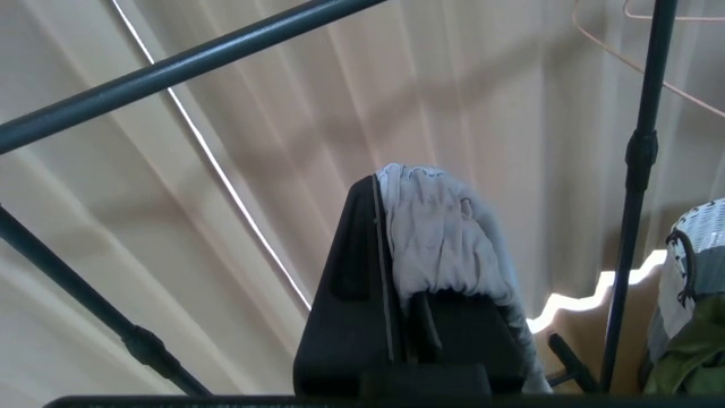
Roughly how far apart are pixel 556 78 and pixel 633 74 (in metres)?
0.202

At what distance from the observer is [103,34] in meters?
0.489

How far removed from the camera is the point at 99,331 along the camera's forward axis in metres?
0.807

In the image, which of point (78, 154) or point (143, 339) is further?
point (78, 154)

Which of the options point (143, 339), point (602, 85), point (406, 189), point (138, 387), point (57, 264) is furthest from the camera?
point (138, 387)

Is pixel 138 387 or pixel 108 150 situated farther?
pixel 138 387

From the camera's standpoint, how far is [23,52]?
1.645ft

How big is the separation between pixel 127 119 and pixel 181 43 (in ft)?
0.525

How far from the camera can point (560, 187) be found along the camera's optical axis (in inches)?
33.07

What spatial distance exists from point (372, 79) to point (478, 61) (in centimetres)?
19.8

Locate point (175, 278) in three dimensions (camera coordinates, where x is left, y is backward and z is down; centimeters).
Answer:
(36.8, -72.8, 14.5)

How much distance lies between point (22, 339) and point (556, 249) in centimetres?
125.9

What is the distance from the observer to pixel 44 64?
1.700 feet

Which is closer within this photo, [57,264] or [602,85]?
[57,264]

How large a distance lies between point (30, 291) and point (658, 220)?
4.944 feet

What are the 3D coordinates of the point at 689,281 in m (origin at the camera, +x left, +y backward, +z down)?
(-0.568, -0.629, 0.132)

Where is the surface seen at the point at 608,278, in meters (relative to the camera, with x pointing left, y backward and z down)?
(-0.759, -1.114, 0.222)

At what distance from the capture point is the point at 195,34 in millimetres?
539

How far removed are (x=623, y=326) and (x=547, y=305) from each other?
197 millimetres

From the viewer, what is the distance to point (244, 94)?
0.603 m

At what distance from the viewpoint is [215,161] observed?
61.6cm

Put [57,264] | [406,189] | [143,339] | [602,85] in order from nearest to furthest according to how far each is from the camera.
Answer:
[406,189]
[57,264]
[143,339]
[602,85]

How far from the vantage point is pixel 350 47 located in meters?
0.597
